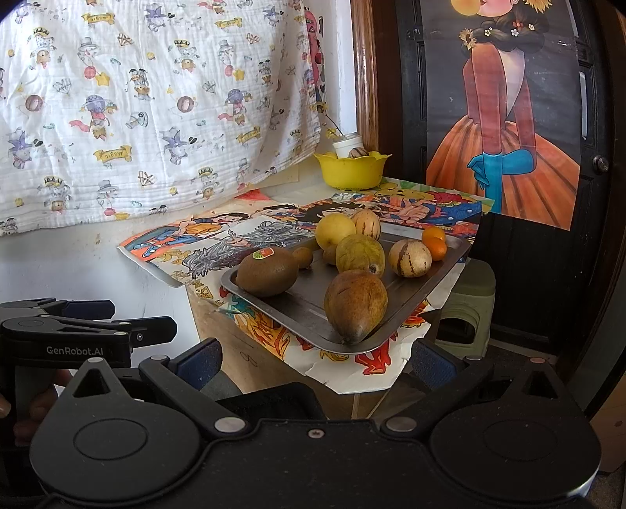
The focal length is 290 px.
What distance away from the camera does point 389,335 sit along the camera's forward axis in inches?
8.59

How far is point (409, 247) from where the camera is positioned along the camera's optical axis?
31.5 centimetres

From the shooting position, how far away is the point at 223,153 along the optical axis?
1.844 feet

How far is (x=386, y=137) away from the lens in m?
0.904

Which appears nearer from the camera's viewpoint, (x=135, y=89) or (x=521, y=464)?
(x=521, y=464)

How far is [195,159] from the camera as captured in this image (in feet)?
1.697

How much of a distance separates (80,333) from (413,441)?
0.163 m

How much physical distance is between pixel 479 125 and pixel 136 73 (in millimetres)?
1018

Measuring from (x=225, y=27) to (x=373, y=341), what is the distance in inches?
26.90

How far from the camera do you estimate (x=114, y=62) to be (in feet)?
1.054

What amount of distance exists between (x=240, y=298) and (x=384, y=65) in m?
0.924

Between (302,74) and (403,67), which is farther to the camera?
(403,67)

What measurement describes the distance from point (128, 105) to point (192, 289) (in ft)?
1.249

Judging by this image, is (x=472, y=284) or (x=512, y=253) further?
(x=512, y=253)

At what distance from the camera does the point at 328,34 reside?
0.736m

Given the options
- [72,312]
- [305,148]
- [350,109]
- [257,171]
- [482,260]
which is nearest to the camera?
[72,312]

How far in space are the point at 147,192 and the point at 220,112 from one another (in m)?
0.225

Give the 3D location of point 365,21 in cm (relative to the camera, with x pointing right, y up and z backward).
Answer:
(15.7, 80.2, -68.1)

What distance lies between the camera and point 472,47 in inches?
27.32

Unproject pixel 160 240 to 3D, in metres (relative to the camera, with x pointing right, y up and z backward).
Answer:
(-0.276, 0.053, -0.465)

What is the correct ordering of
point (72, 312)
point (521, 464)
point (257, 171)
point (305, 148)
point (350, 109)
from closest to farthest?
point (521, 464) < point (72, 312) < point (257, 171) < point (305, 148) < point (350, 109)

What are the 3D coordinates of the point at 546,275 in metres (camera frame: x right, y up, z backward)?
(0.876, -0.019, -0.865)

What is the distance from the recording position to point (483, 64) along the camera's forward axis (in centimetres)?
70.4
